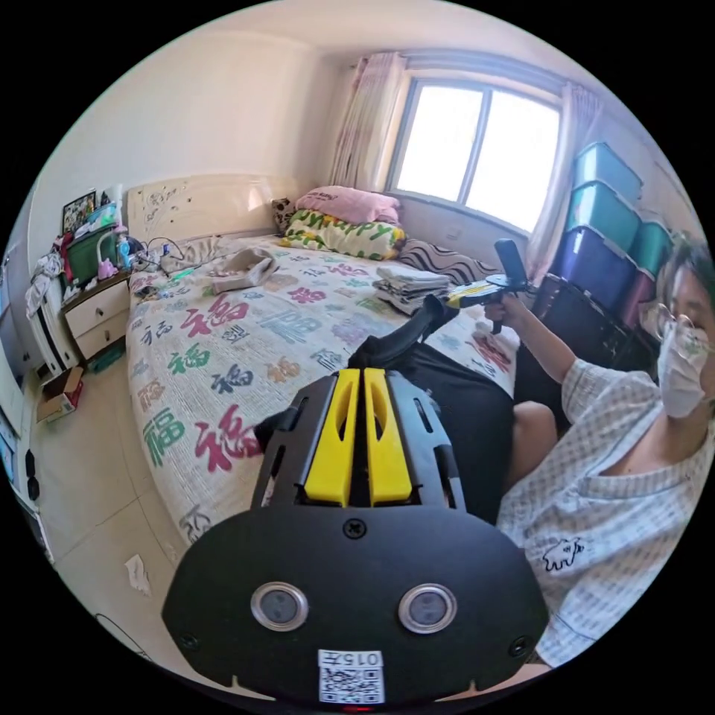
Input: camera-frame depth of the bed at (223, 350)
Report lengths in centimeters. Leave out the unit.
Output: 43.6
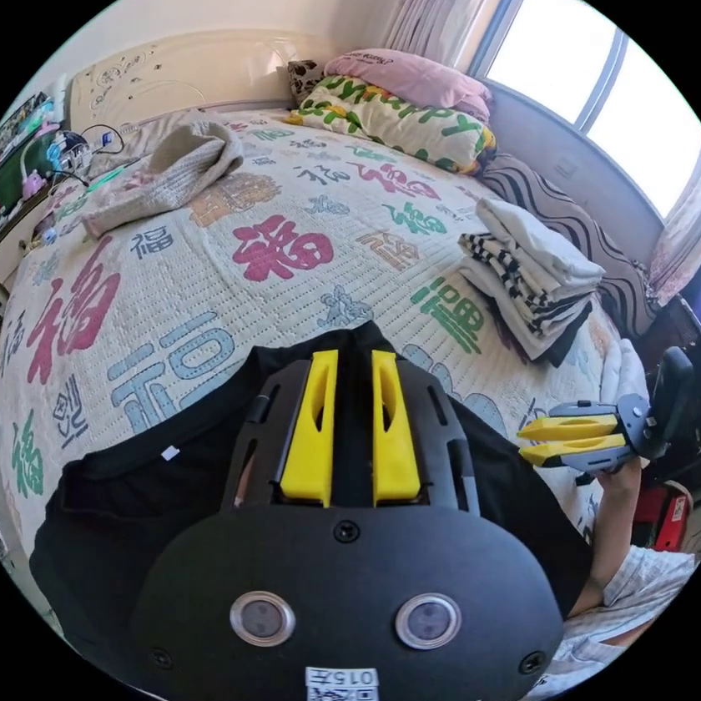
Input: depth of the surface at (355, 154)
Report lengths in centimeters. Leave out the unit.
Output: 53.7
